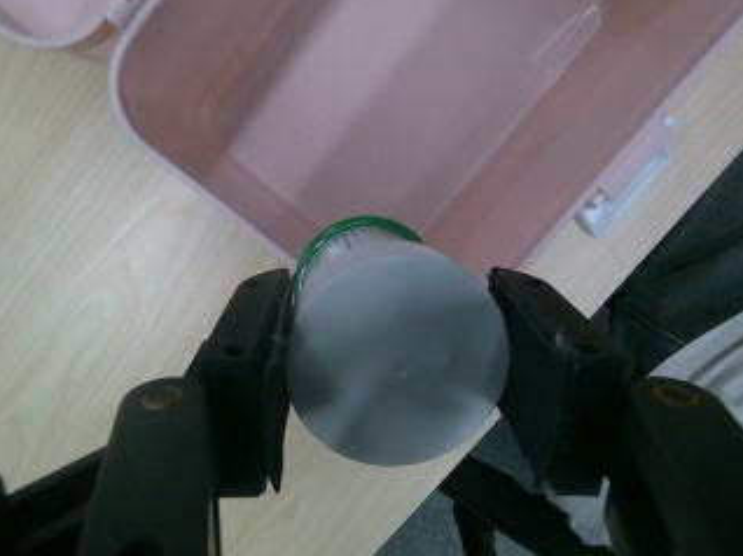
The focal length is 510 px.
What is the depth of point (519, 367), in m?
0.087
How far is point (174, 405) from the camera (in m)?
0.067
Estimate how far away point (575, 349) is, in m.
0.074
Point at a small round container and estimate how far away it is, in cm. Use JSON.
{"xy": [398, 358], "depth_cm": 8.8}
